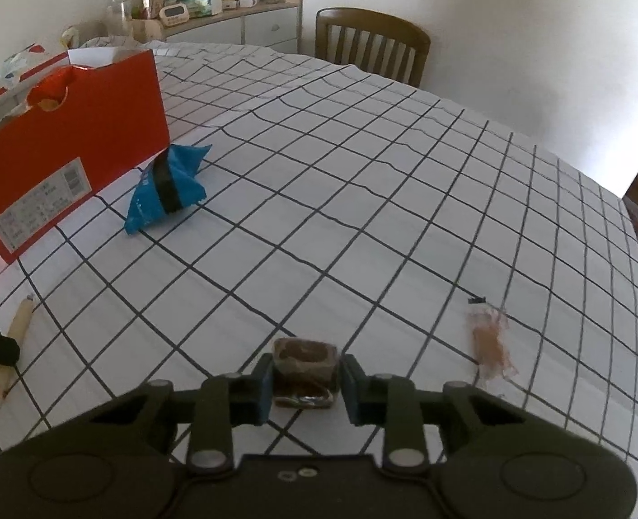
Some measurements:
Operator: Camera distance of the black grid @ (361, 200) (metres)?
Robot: 0.263 metres from the camera.
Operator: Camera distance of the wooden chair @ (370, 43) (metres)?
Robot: 0.950 metres from the camera.
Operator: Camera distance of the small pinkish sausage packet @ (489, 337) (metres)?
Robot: 0.179 metres from the camera.
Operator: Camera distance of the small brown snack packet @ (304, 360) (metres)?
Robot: 0.132 metres from the camera.
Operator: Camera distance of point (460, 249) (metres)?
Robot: 0.238 metres from the camera.
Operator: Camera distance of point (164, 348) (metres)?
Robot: 0.172 metres from the camera.
